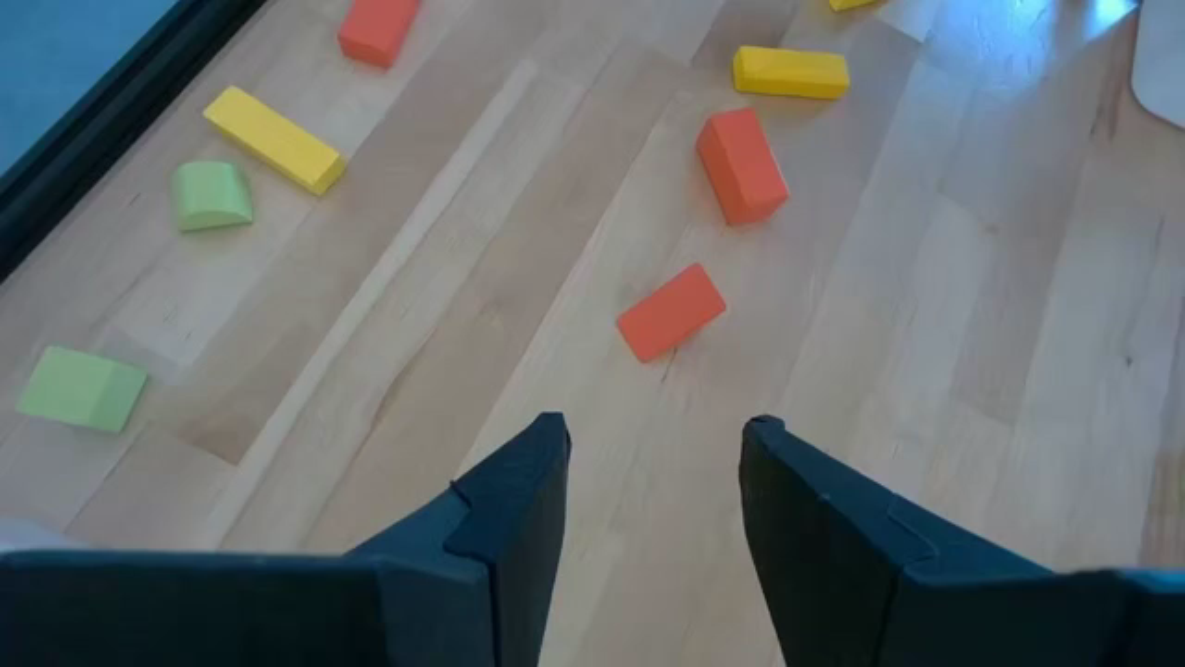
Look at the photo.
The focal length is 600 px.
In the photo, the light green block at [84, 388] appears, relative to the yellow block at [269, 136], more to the left.
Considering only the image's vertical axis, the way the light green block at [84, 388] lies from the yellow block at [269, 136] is down.
